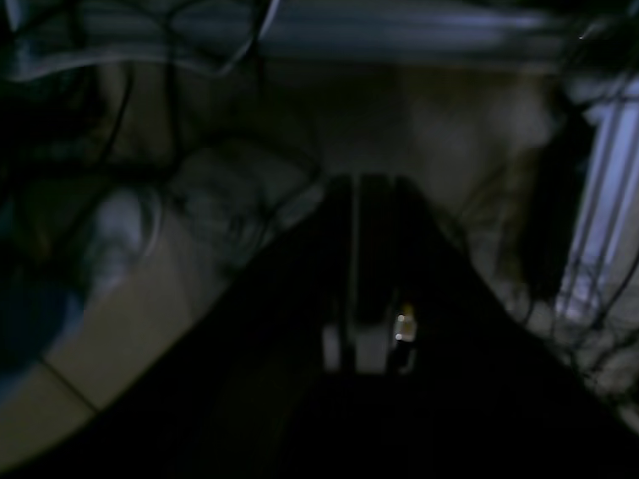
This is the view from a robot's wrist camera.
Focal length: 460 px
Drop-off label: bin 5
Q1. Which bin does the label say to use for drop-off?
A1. Bin 5

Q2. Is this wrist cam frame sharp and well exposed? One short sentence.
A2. No, it's very dark and blurry.

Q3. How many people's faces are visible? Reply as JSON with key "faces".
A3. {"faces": 0}

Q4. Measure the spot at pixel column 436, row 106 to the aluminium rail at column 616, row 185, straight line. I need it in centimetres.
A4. About 27.4cm.

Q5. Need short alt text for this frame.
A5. Dim, blurry view of cables and metal bars

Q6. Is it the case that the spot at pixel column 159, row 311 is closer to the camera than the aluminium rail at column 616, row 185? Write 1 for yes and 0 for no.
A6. 0

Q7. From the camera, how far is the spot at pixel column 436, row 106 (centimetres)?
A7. About 65.1cm.

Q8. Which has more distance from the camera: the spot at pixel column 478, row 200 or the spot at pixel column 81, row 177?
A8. The spot at pixel column 81, row 177.

